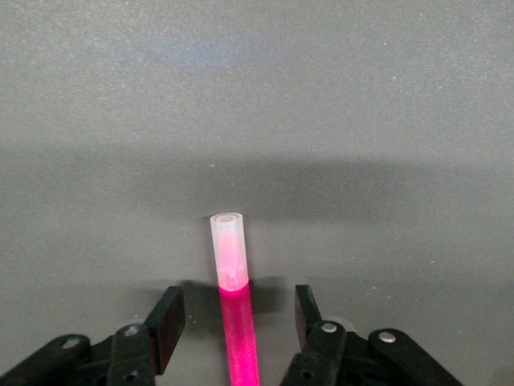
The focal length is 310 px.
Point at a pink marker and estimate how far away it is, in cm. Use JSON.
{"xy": [227, 229], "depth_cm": 14.6}
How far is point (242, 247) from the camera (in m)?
0.152
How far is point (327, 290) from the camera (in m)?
0.167
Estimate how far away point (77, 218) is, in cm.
14.8
